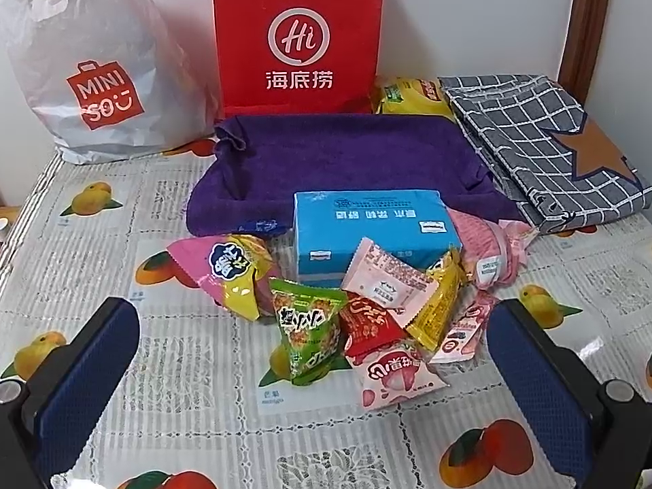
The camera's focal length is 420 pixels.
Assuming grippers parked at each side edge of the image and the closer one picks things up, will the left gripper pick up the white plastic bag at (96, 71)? Yes.
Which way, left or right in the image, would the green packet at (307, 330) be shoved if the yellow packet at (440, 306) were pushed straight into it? Left.
